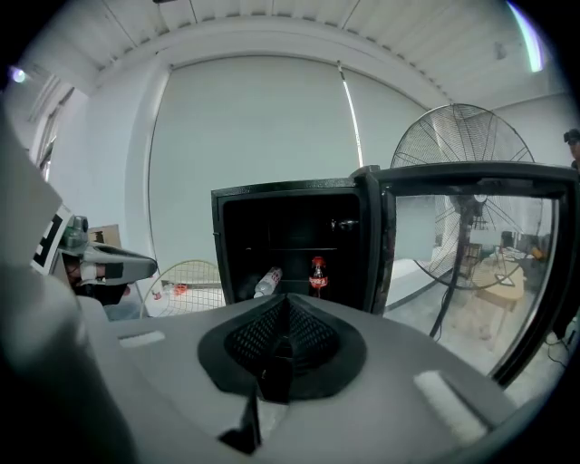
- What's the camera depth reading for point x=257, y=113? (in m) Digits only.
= 0.866
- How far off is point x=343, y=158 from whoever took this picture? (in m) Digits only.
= 1.007
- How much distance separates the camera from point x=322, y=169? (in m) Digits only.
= 0.992
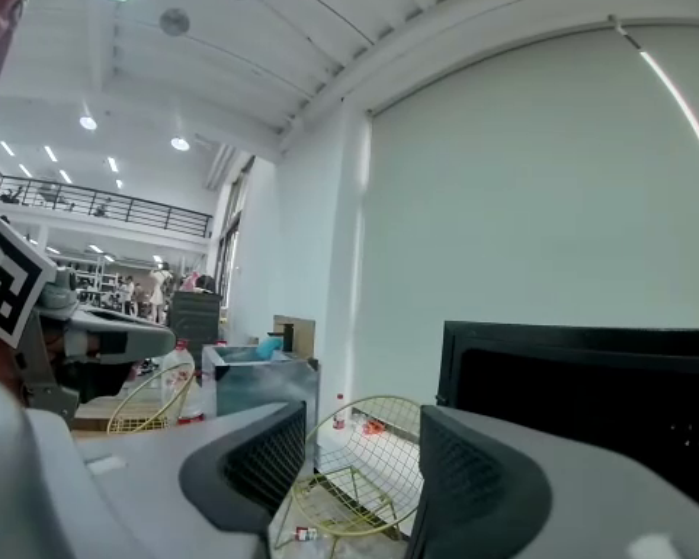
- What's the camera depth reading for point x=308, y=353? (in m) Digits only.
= 1.211
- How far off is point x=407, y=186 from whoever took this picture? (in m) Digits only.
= 1.187
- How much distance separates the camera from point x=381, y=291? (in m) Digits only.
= 1.210
